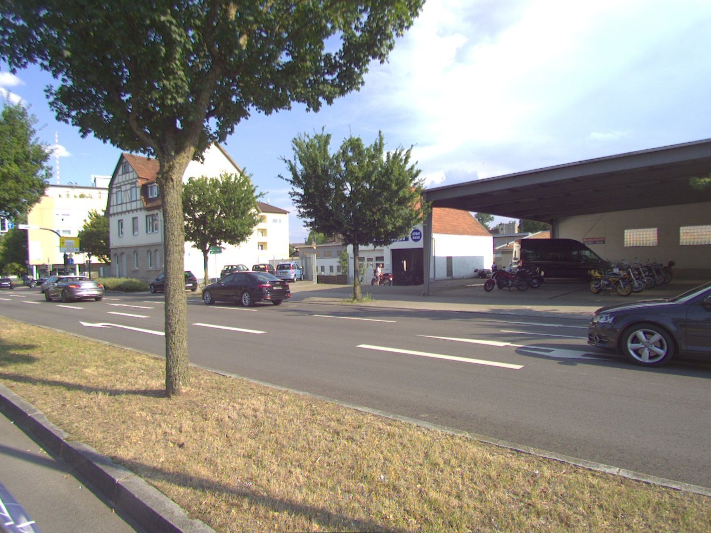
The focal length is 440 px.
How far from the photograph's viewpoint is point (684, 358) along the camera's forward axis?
6702 millimetres

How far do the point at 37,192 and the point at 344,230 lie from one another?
10.7m

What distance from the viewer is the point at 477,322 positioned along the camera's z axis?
39.4 ft

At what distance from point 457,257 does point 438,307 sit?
19364 mm

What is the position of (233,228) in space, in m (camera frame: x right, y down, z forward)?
(-6.84, -2.05, 24.72)

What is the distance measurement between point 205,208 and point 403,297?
41.9 ft

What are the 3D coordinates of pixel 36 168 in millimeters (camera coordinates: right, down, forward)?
(-8961, -2684, 12149)

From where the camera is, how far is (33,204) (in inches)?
486

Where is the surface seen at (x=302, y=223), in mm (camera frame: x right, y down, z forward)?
(-2464, -1967, 20595)

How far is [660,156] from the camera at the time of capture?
15.3 meters

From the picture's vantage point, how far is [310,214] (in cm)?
1997

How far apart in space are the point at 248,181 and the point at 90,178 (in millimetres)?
67323

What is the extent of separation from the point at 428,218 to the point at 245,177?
11851 millimetres

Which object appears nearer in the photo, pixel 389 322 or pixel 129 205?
pixel 389 322

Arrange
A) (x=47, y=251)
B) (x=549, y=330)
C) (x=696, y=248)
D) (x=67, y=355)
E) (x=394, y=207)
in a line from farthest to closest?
1. (x=47, y=251)
2. (x=696, y=248)
3. (x=394, y=207)
4. (x=549, y=330)
5. (x=67, y=355)

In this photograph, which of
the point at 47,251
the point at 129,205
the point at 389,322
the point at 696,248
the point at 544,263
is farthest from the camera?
the point at 47,251

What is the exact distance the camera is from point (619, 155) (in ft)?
51.7

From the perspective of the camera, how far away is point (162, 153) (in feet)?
13.8

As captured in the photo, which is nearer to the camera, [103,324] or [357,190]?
[103,324]

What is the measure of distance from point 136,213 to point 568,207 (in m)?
34.3

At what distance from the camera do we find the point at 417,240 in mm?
32726

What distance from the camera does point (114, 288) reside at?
111ft

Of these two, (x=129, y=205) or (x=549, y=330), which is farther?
(x=129, y=205)
